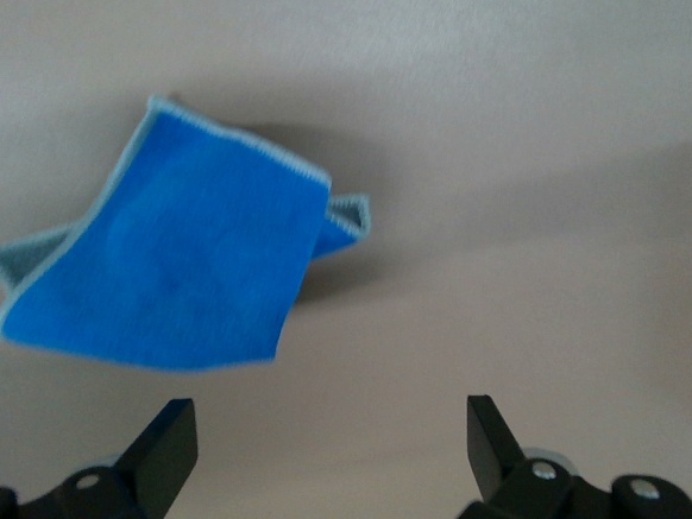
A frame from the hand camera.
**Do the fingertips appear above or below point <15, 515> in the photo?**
In the photo, the fingertips are above point <15, 515>.

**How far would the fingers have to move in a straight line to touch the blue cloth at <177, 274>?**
0.115 metres, roughly.

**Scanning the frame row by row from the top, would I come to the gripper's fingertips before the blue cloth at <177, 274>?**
No.

